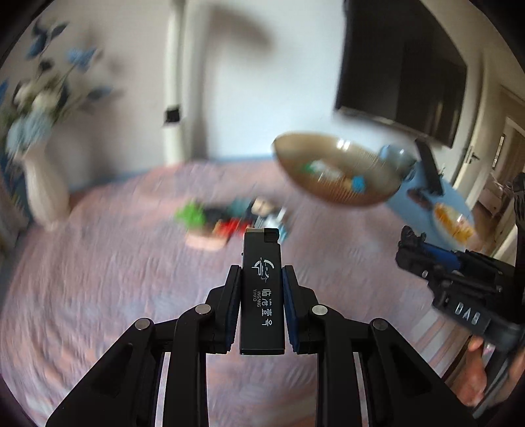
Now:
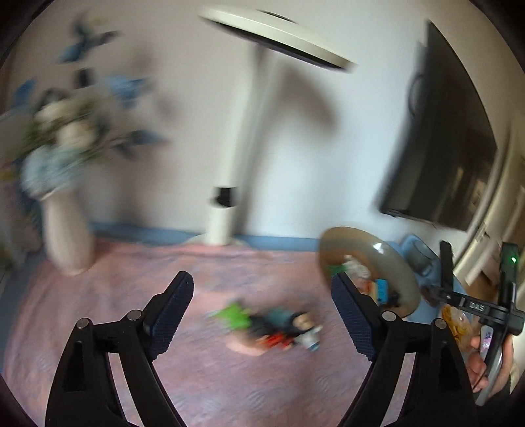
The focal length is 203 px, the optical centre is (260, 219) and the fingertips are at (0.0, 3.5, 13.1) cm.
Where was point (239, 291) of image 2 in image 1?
[196, 194]
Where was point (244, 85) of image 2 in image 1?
[171, 23]
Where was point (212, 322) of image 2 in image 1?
[170, 226]
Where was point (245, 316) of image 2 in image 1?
[200, 211]
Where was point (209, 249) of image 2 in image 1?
[167, 168]
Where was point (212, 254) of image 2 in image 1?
[170, 171]
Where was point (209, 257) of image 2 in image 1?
[168, 174]
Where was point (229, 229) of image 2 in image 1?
[185, 148]
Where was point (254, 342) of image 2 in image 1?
[211, 234]
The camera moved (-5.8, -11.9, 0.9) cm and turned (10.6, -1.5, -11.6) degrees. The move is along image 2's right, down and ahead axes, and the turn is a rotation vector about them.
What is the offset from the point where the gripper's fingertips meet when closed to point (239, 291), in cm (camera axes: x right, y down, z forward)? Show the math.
In image 1: (196, 194)
Lens distortion: too large to triangulate
Depth ≈ 31.9 cm
Right of the camera ≈ -3.4 cm
Down from the camera ≈ 12.0 cm
From the fingertips = (right, down, depth) - fingertips = (-3.4, 12.0, 31.9) - (0.0, 3.5, 13.1) = (-3.4, 8.5, 18.8) cm
If I closed now, would that point be between the fingertips? no
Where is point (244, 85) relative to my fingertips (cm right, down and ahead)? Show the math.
In image 1: (171, 23)
Lens distortion: too large to triangulate
Depth ≈ 24.6 cm
Right of the camera ≈ -2.2 cm
Down from the camera ≈ -19.2 cm
From the fingertips = (right, down, depth) - fingertips = (-2.2, -19.2, 24.6) - (0.0, 3.5, 13.1) = (-2.2, -22.7, 11.5) cm
If I closed now, would that point be between the fingertips? no
